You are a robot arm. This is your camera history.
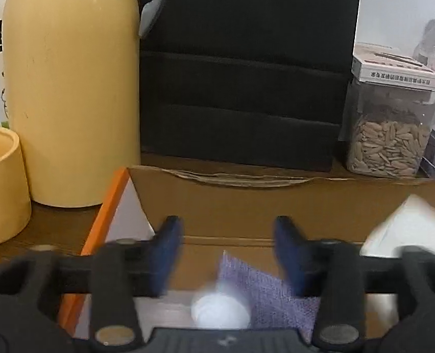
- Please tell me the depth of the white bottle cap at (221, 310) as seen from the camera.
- About 7.8 inches from the camera.
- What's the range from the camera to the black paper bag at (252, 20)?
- 15.9 inches.
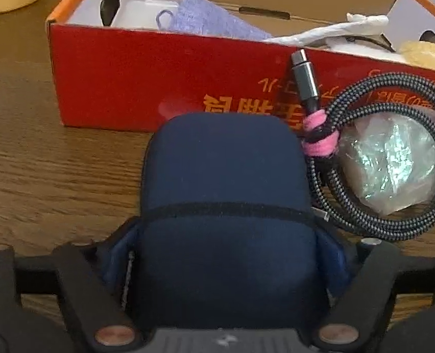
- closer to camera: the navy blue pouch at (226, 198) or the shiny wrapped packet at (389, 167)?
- The navy blue pouch is nearer.
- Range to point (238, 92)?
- Somewhere near 8.2 inches.
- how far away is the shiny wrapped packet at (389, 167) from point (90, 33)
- Close to 6.7 inches.
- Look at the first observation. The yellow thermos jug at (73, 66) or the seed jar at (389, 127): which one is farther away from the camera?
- The seed jar sits farther back.
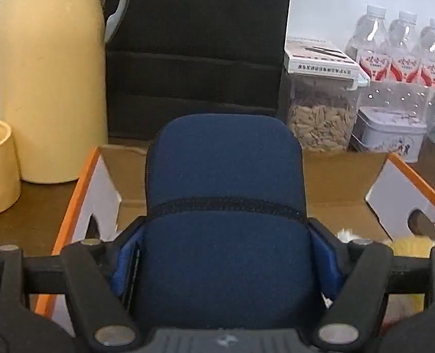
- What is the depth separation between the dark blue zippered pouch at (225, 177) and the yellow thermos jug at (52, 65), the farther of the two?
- The yellow thermos jug at (52, 65) is 8.8 inches farther back.
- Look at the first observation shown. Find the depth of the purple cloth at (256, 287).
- About 9.1 inches from the camera.
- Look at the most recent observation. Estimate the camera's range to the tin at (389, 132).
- The camera is 20.9 inches from the tin at (389, 132).
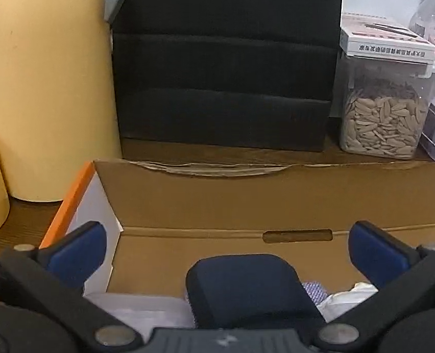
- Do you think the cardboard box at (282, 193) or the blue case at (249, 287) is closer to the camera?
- Going with the blue case.
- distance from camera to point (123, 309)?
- Looks like 7.7 inches.
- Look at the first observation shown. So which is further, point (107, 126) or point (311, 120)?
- Farther: point (311, 120)
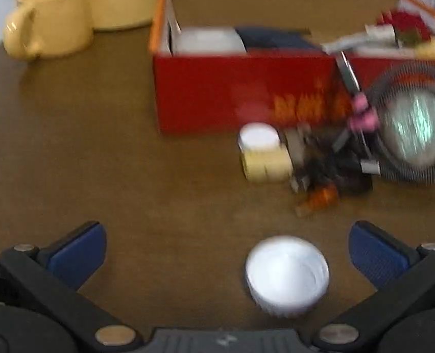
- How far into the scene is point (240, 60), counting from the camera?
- It's about 10.0 inches away.
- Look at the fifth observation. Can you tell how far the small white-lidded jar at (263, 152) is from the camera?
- I'd say 10.4 inches.
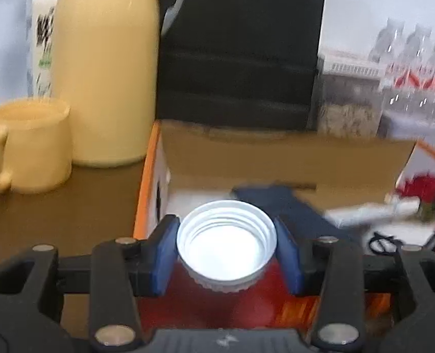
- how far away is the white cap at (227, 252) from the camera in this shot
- Estimated at 5.3 inches.
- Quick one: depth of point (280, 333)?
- Somewhere near 2.5 inches.
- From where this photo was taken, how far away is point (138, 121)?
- 18.2 inches or so.
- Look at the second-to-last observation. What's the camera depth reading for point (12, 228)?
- I'd estimate 8.8 inches.
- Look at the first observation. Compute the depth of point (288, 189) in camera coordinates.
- 12.0 inches or so.
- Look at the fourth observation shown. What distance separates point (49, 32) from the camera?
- Depth: 10.7 inches.
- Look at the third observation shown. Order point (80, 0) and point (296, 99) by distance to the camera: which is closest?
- Pretty sure it's point (80, 0).
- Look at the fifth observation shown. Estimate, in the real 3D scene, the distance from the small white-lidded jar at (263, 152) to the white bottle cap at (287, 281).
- roughly 4.2 inches
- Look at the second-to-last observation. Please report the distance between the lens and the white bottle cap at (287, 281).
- It's 7.3 inches away.
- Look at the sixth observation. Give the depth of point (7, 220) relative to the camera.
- Approximately 12.8 inches.
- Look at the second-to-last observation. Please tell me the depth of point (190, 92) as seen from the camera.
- It's about 10.6 inches away.
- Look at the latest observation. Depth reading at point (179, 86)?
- Approximately 22.3 inches.
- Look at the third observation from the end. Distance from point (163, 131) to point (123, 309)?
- Roughly 11.4 inches in a straight line.
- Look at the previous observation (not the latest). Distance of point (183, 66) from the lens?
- Maybe 10.0 inches.
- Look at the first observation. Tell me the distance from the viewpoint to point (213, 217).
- It's about 12.4 inches away.
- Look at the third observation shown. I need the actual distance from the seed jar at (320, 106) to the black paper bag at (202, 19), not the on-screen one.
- I get 8.1 inches.
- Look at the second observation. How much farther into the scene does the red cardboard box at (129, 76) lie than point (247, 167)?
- The red cardboard box at (129, 76) sits 2.0 inches further back.
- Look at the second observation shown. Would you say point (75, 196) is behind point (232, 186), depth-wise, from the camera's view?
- Yes
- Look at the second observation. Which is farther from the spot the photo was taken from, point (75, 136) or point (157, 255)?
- Point (75, 136) lies farther out.
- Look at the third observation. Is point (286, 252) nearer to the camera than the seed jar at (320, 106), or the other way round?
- Point (286, 252), I think.
